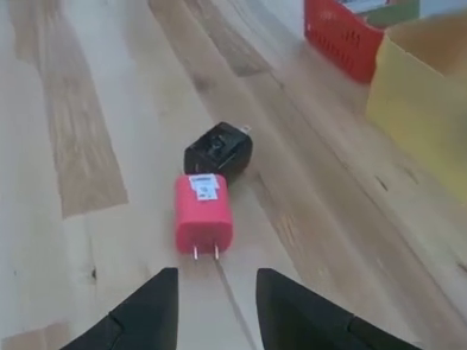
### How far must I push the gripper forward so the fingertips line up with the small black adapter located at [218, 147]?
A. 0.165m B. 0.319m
A. 0.165m

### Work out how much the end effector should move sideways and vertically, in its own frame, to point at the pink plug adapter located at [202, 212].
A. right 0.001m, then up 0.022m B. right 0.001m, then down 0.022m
B. right 0.001m, then down 0.022m

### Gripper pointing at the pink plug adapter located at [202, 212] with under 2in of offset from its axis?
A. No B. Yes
B. Yes

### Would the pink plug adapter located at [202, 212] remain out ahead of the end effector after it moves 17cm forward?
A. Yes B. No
B. No

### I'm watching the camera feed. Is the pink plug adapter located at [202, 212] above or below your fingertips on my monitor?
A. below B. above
B. above

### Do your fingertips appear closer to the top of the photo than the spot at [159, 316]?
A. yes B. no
A. yes

